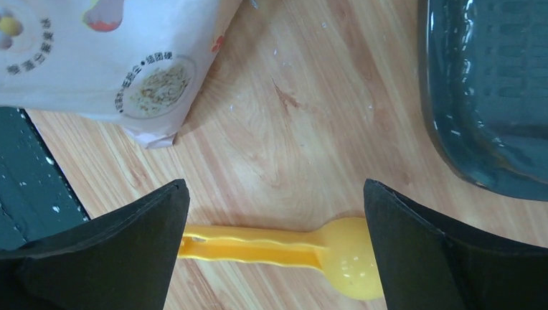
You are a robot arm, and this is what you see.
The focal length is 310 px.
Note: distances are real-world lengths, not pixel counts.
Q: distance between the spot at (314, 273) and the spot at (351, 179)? Around 89 mm, point to point.
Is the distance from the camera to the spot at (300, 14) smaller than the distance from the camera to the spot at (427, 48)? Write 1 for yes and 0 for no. 0
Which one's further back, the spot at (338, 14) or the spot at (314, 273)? The spot at (314, 273), by depth.
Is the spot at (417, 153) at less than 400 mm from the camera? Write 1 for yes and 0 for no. 1
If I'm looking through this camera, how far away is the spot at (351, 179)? About 245 mm.
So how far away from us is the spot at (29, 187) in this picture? Estimated at 270 mm.
